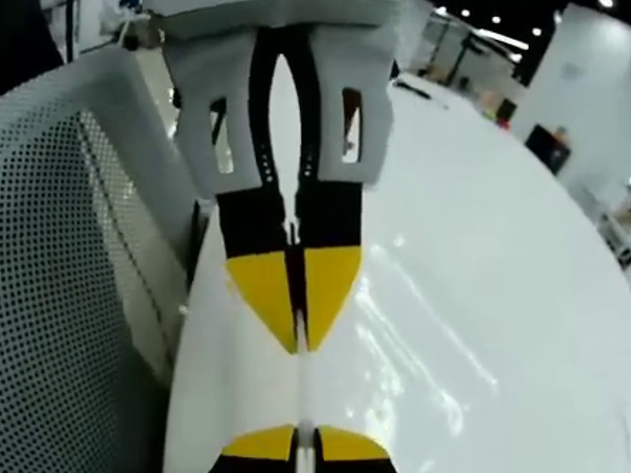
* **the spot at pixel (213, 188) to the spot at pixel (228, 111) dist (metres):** 0.03
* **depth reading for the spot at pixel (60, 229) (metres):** 0.12
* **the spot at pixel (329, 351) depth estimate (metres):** 0.19
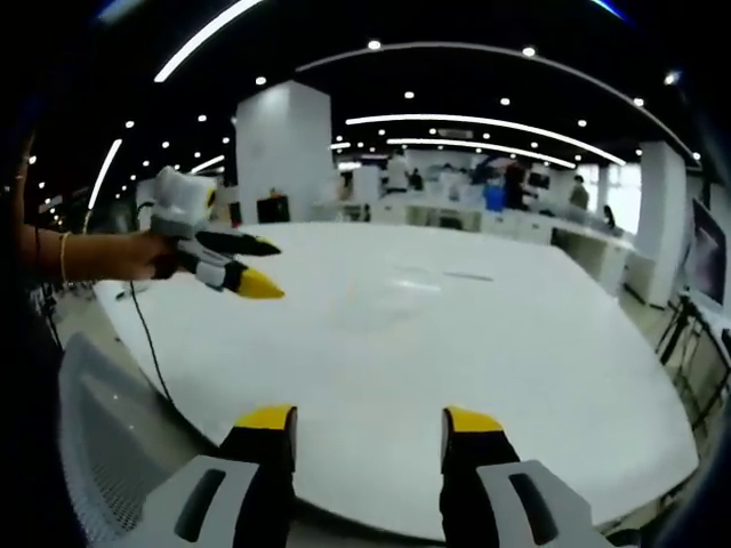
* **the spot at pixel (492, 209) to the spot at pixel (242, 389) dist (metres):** 2.58
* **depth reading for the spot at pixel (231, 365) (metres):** 0.31
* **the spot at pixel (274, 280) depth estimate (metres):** 0.60
